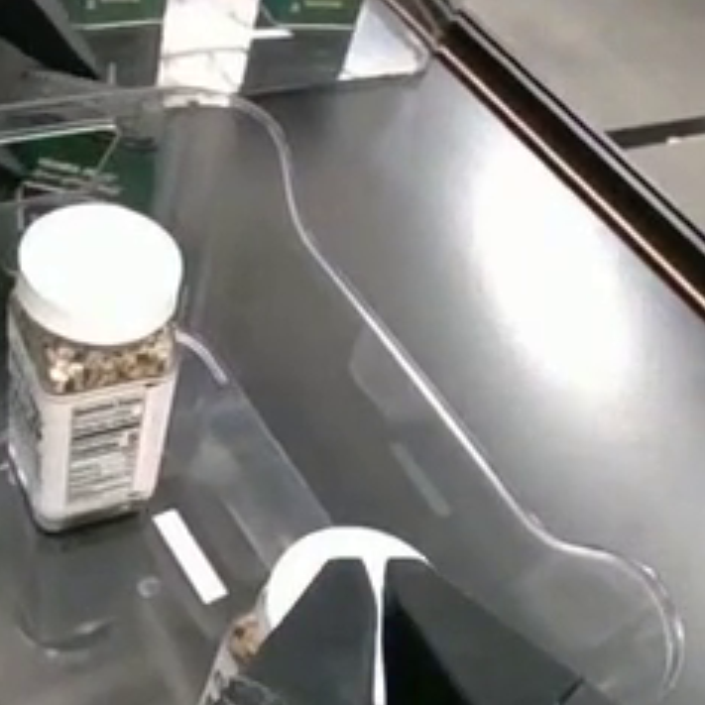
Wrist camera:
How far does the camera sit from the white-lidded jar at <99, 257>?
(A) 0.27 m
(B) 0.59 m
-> A
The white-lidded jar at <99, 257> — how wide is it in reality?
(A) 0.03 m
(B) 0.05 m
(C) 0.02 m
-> B
